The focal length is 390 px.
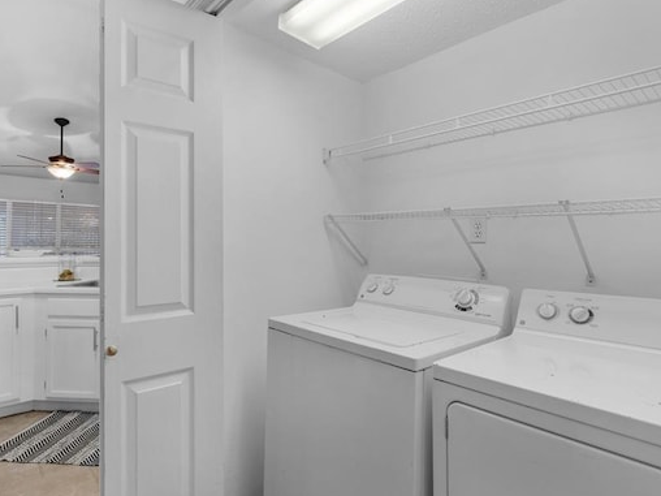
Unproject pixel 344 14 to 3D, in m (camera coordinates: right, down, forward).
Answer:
(0.05, -0.94, 1.56)

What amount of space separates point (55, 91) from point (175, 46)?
3310mm

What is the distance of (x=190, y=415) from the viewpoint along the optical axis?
151cm

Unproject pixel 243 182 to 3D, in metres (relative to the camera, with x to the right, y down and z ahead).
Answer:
(-0.39, -0.29, 1.73)

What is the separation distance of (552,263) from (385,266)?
0.81m

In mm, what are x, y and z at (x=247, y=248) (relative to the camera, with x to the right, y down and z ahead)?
(-376, -2, 1751)

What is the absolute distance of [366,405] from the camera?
48.7 inches

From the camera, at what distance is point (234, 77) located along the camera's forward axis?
66.8 inches

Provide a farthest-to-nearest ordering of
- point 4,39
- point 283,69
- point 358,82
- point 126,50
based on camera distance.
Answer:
point 4,39
point 358,82
point 283,69
point 126,50

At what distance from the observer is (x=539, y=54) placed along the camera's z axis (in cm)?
166

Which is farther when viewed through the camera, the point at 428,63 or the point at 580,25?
the point at 428,63

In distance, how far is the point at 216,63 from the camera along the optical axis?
153 cm

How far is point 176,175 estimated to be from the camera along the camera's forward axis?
144cm

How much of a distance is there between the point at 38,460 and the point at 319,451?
1837mm

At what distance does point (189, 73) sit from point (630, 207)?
167 centimetres

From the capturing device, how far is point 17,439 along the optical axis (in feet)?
7.69

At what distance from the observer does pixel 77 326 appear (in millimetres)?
2662

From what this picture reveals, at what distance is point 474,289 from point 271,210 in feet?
3.15

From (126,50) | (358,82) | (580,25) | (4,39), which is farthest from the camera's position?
(4,39)

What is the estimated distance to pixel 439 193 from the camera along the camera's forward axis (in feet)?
6.51

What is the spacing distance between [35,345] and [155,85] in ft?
7.54

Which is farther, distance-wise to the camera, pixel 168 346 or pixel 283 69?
pixel 283 69

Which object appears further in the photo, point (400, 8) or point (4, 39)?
point (4, 39)
